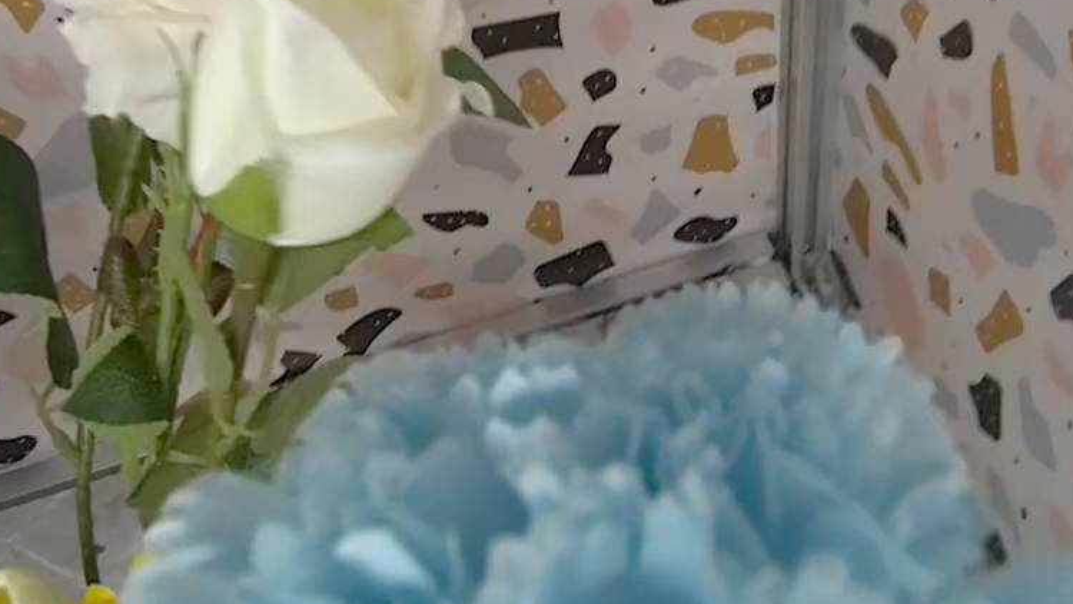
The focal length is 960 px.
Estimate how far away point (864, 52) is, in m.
0.579
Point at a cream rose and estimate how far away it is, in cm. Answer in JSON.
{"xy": [326, 92], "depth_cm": 15.4}
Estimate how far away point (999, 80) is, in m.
0.456
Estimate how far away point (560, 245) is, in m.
0.679
